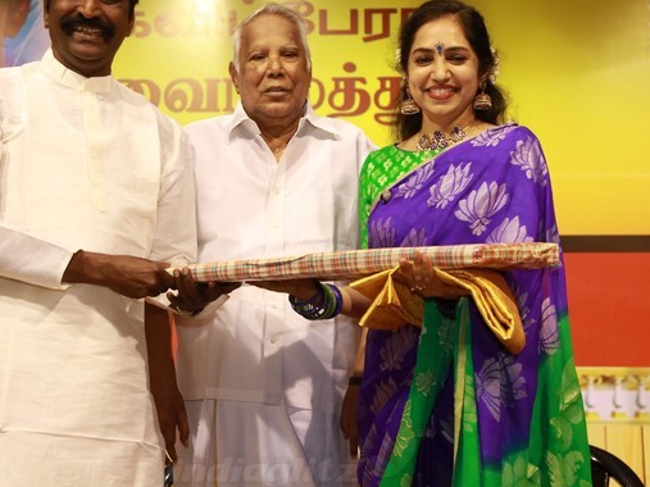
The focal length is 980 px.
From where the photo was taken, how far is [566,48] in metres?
4.00

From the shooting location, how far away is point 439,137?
2734mm

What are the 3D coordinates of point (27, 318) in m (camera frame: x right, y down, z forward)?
(-0.70, 0.18, 2.29)

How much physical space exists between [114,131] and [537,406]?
1293mm

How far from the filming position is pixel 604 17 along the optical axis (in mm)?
4016

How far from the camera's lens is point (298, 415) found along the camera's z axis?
8.90ft

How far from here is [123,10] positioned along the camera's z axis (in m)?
2.60

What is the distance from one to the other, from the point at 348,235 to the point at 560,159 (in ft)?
4.67

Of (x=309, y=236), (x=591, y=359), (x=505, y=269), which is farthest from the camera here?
(x=591, y=359)

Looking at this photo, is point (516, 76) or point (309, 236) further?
point (516, 76)

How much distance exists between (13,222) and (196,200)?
2.05 ft

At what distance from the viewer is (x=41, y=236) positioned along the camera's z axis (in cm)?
236

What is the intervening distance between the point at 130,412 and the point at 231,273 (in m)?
0.42

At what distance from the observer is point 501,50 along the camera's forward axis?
13.1 feet

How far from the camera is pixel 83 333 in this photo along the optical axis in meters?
2.34

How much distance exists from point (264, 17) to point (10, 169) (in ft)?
3.00

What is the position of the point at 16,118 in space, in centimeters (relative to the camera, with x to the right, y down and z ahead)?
(-78, -31, 244)

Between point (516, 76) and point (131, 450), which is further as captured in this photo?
point (516, 76)

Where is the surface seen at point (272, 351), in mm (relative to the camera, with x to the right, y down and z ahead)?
(-147, 302, 2716)

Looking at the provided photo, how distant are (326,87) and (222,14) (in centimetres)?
54

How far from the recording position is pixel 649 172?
393 centimetres

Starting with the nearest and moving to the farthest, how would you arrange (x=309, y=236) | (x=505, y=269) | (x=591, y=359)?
(x=505, y=269) → (x=309, y=236) → (x=591, y=359)

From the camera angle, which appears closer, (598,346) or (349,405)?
(349,405)
